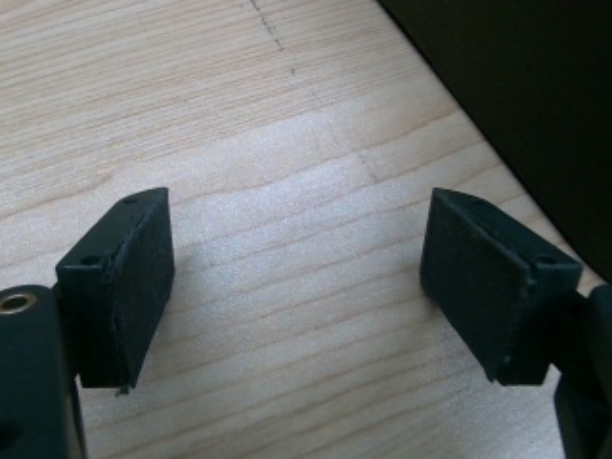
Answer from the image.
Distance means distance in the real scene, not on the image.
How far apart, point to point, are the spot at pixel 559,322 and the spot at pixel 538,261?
1.0 cm
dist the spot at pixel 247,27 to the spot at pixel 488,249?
11.3 cm
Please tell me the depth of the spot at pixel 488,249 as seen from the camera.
7.6 cm
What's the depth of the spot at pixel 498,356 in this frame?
7.4 cm
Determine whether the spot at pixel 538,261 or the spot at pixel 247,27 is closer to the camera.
the spot at pixel 538,261
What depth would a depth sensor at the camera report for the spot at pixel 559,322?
6.7 cm
